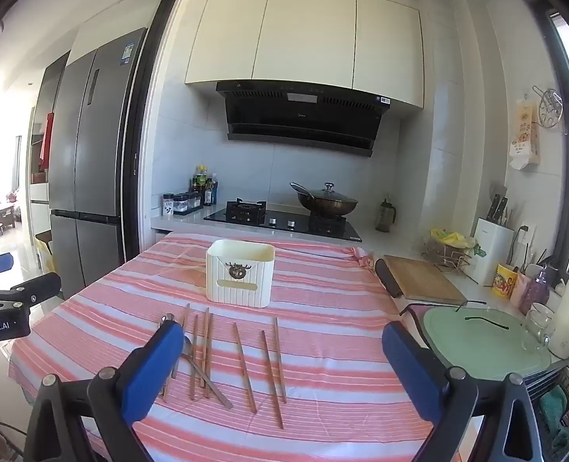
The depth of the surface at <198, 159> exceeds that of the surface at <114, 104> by 23.5 inches.
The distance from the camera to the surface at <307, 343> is 17.8 inches.
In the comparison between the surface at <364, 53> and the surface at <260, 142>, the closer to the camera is the surface at <364, 53>.
